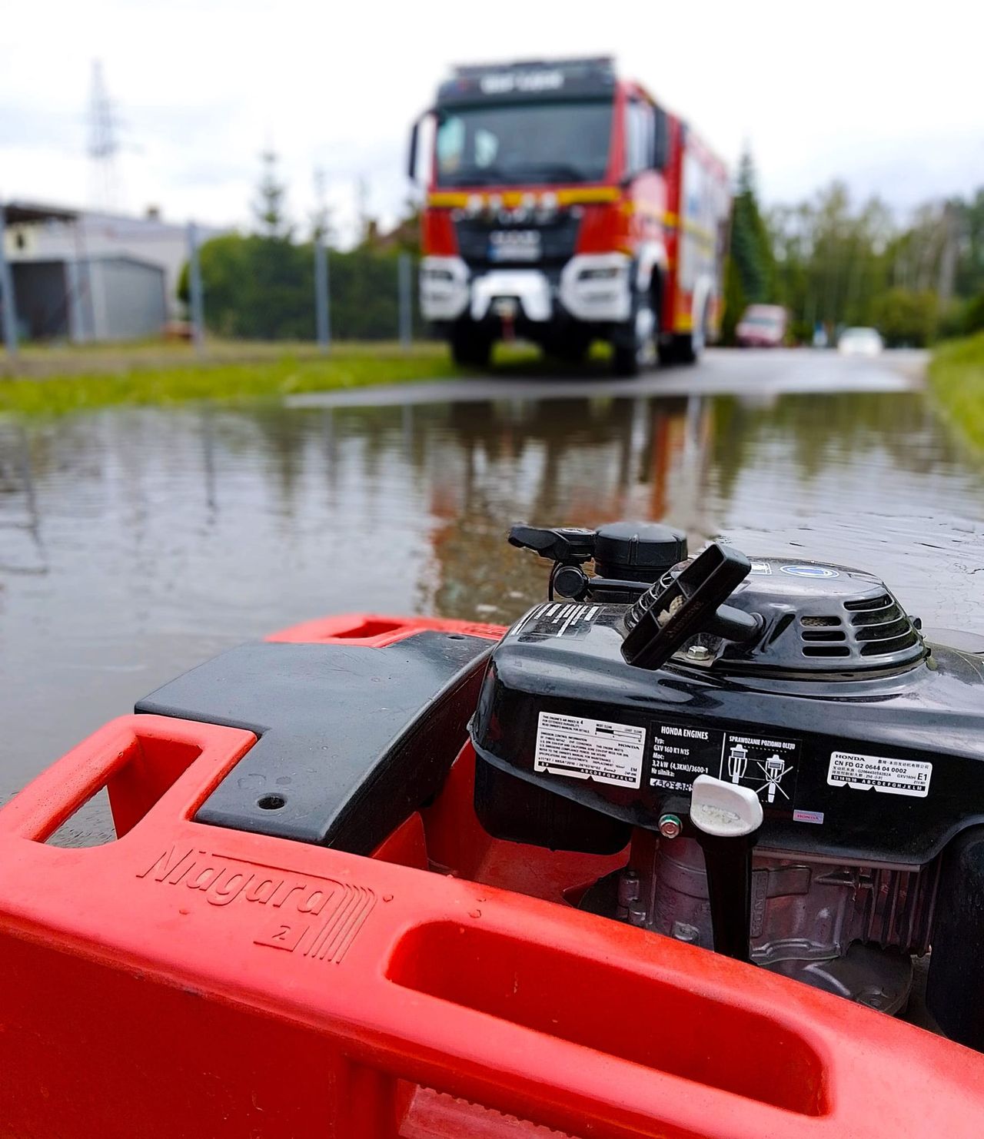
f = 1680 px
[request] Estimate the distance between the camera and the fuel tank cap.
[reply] 1211mm
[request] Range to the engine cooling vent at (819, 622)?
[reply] 1044mm
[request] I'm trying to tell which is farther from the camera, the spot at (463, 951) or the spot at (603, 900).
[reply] the spot at (603, 900)
